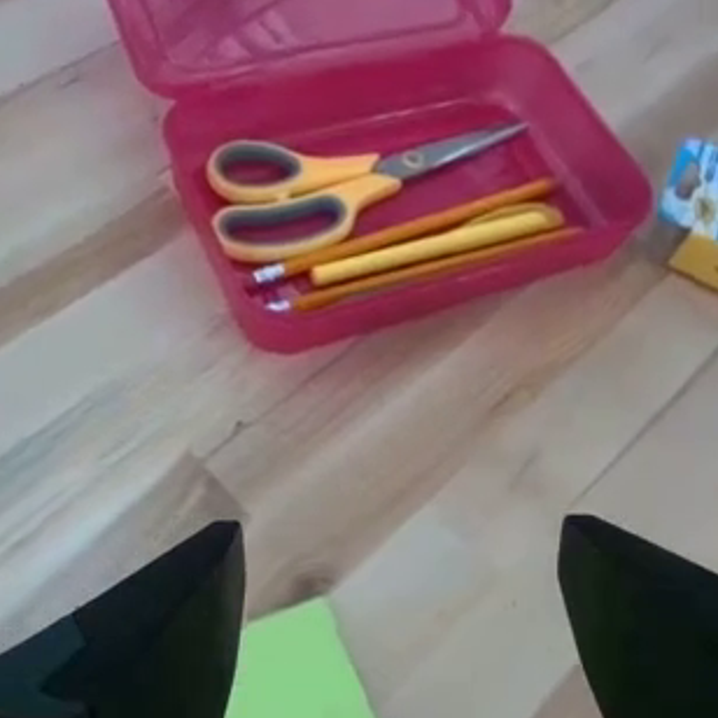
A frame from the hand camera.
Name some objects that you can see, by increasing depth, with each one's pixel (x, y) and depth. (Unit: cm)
yellow pencil: [318, 299]; 36.1 cm
orange-handled scissors: [334, 192]; 38.4 cm
yellow pencil: [434, 222]; 38.7 cm
yellow highlighter: [514, 222]; 38.8 cm

